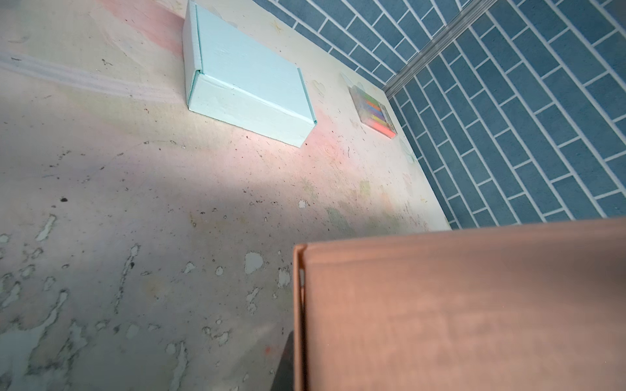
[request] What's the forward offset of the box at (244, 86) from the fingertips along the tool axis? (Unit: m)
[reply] 0.20
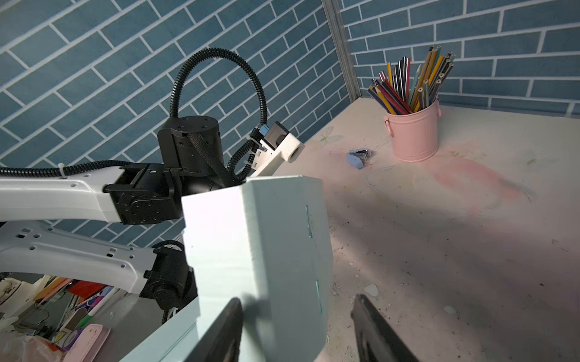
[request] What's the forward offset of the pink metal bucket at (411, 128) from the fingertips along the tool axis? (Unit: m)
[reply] 0.35
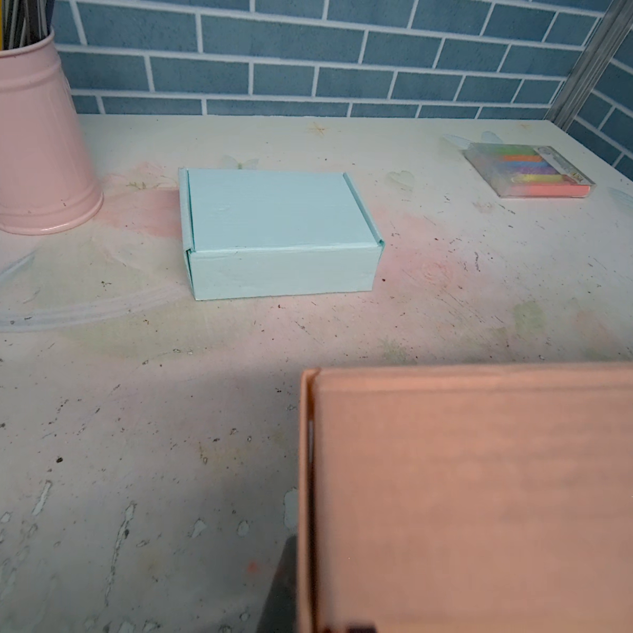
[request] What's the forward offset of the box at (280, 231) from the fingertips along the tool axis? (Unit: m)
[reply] 0.22
